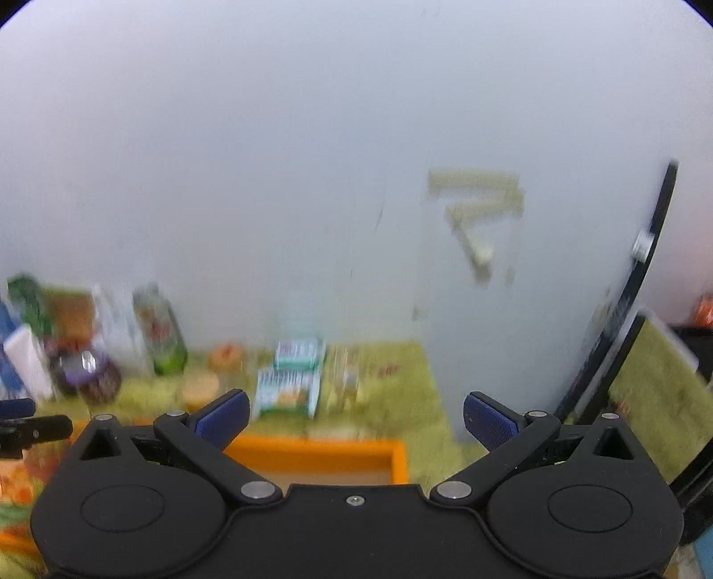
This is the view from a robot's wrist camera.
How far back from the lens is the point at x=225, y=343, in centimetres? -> 60.4 cm
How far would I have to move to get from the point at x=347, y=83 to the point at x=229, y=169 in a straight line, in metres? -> 0.217 m
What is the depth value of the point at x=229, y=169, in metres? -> 0.447 m
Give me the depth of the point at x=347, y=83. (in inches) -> 15.8 in
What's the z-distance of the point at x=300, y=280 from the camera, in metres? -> 0.553 m
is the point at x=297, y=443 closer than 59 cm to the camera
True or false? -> true
